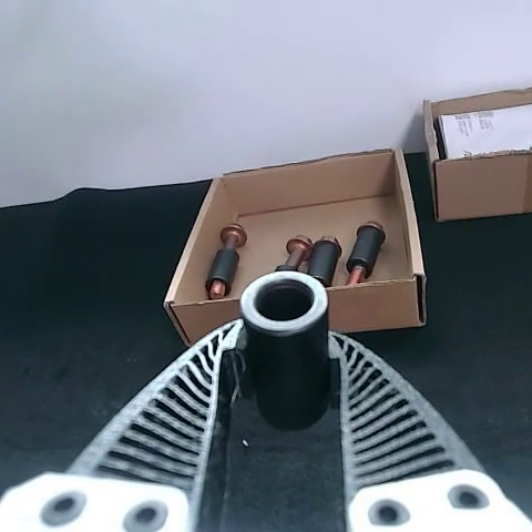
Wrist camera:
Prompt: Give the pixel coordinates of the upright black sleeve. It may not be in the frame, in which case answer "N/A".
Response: (286, 371)

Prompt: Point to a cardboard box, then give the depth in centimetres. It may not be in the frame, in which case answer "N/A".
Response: (378, 308), 29 cm

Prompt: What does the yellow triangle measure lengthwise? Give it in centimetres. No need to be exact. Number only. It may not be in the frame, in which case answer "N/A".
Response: N/A

